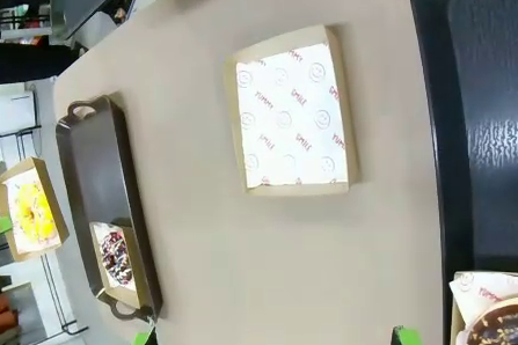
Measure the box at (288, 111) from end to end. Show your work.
True size: about 15.7 cm
Endpoints: (278, 36), (301, 195)
Size in pixels = sqrt((301 - 278)^2 + (195 - 36)^2) = 161 px
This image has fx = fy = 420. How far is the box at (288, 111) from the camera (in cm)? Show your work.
Distance = focal length * true size / size in pixels = 420 * 15.7 / 161 = 41.0 cm
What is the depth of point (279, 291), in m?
0.49
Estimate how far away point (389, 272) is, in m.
0.38
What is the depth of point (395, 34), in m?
0.31
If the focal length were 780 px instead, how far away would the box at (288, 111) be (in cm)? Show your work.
Distance = focal length * true size / size in pixels = 780 * 15.7 / 161 = 76.1 cm
